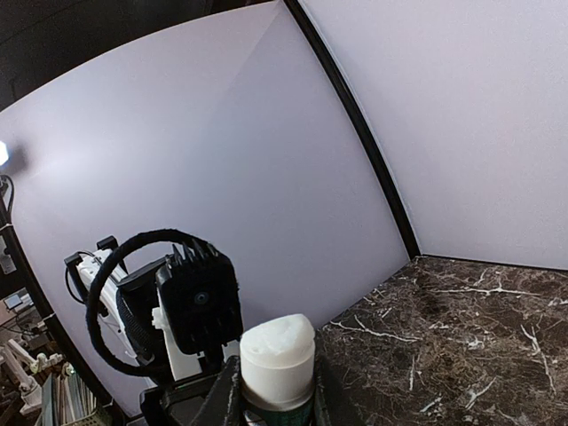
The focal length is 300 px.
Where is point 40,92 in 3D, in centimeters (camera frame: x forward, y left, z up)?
(60.2, 63.2, 32.5)

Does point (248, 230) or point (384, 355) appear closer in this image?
point (384, 355)

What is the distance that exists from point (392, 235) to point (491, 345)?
542mm

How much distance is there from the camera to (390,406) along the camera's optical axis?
1.331 feet

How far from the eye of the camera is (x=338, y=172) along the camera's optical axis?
33.96 inches

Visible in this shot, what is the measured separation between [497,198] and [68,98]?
1073 millimetres

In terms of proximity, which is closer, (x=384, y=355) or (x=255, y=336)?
(x=255, y=336)

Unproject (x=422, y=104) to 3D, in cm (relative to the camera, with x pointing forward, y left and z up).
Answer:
(64.1, -35.0, 26.3)

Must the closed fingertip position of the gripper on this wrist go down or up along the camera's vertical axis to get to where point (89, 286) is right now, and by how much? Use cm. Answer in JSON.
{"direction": "down", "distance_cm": 5.1}

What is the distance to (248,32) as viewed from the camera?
2.578 ft

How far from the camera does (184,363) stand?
0.160 m

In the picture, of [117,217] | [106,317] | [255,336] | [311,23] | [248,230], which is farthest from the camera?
[311,23]

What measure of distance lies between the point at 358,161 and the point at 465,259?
1.404 ft

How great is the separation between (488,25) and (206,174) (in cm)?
71.0

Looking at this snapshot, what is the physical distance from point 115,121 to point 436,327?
0.877 meters

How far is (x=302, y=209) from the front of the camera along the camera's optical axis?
82.1 centimetres

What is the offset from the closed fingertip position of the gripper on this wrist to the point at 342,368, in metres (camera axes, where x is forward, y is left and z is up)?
(0.469, -0.136, -0.267)

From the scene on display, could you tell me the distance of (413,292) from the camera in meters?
0.700

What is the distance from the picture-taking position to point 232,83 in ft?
2.523

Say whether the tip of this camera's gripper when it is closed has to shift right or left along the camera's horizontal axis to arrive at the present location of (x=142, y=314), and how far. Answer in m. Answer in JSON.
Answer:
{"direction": "left", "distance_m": 0.101}

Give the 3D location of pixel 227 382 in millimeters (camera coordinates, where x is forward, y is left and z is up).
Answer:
(75, 13, -47)

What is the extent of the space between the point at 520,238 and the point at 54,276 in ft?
3.652

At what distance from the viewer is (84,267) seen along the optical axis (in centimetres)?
37.5

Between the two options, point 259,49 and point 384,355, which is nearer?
point 384,355

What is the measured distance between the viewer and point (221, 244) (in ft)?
2.453

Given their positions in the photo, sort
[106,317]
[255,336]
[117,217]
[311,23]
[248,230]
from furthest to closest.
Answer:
[311,23]
[248,230]
[117,217]
[106,317]
[255,336]

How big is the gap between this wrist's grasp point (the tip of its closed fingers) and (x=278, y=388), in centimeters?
2.3
